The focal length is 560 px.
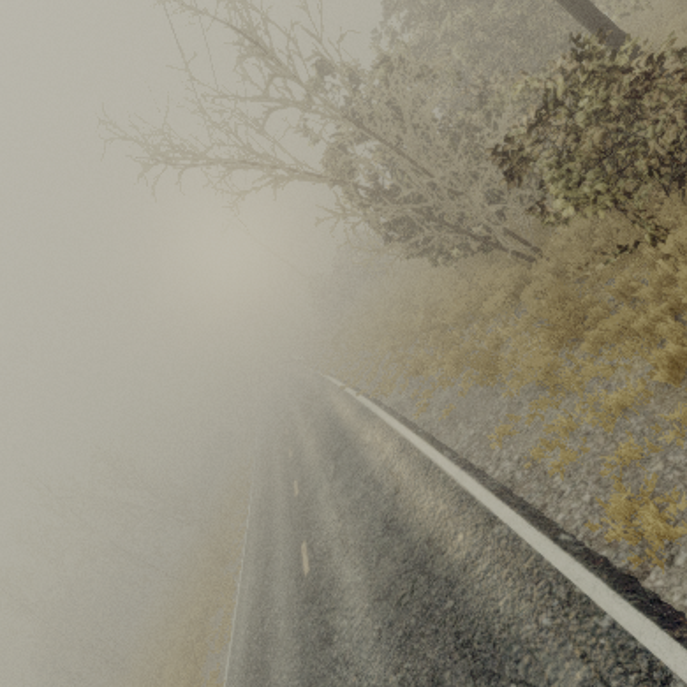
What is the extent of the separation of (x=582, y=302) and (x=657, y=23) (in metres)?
8.70

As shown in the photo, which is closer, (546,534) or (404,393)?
(546,534)

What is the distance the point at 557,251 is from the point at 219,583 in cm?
1671

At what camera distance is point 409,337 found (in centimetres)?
1724

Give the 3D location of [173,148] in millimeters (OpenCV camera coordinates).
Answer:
(-3550, -3931, 11867)

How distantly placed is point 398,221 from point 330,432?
7.62 m

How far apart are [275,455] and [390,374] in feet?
40.7

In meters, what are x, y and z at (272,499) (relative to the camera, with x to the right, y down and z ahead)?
(-2.78, 6.06, 20.93)

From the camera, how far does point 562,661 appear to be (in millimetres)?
4534

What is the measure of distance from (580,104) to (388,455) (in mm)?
7117

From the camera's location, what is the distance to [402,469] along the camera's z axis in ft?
35.0

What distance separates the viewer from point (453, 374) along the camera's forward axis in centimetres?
1190

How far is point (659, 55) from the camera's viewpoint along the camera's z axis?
270 inches

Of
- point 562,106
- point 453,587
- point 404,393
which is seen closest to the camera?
point 453,587

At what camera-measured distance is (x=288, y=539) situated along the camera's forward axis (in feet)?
48.3

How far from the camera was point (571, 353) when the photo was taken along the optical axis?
328 inches

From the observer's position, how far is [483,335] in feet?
39.0

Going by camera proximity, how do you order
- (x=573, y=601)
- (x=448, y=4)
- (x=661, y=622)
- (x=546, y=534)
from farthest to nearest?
(x=448, y=4) > (x=546, y=534) > (x=573, y=601) > (x=661, y=622)

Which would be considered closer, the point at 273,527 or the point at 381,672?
the point at 381,672

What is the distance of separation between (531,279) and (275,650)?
8.44m

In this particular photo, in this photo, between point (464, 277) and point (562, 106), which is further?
point (464, 277)
